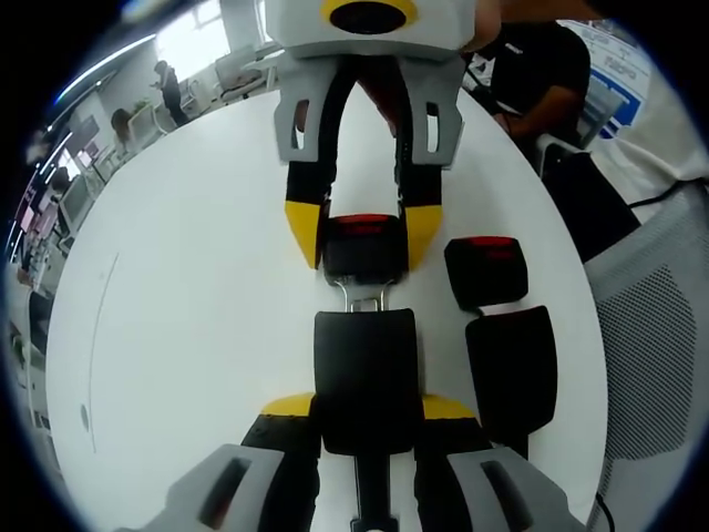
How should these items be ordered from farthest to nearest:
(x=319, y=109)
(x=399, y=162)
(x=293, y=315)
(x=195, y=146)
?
1. (x=195, y=146)
2. (x=293, y=315)
3. (x=399, y=162)
4. (x=319, y=109)

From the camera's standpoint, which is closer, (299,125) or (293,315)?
(299,125)

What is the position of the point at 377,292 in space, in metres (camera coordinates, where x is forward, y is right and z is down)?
(0.149, 0.009, 0.007)

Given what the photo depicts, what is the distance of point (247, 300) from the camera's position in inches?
5.95

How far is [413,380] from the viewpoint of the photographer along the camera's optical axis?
0.095 m

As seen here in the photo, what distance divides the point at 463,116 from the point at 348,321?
35.8 cm

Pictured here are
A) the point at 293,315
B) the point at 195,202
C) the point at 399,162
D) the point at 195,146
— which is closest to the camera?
the point at 399,162

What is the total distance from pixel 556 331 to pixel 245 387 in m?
0.228

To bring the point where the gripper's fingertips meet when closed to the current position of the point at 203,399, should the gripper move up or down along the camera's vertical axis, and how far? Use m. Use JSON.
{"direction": "down", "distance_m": 0.024}

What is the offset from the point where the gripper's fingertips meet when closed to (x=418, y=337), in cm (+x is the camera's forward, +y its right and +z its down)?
(2.3, 3.0, -2.4)

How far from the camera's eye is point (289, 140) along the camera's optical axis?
10.7 centimetres

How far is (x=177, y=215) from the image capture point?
0.648ft

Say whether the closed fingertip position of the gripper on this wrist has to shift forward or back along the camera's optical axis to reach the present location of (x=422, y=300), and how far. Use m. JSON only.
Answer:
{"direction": "forward", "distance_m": 0.033}

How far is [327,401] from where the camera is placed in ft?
0.307

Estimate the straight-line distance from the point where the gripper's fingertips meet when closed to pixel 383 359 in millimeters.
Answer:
29

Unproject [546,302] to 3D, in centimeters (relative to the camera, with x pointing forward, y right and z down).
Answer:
(14.5, 14.6, 1.7)

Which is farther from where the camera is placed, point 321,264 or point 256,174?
point 256,174

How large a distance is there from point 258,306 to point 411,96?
0.515 ft

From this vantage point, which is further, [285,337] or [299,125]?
[285,337]

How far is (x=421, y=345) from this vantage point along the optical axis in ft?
0.446

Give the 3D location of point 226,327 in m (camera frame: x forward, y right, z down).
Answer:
(0.142, -0.096, 0.032)

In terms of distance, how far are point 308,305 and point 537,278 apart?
17.9 centimetres

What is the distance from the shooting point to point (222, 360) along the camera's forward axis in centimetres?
13.1

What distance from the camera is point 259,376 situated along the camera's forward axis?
0.130 m

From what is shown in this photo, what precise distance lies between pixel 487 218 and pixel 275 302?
0.183 meters

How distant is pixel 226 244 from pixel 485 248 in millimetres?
196

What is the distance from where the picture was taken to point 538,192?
20.0 cm
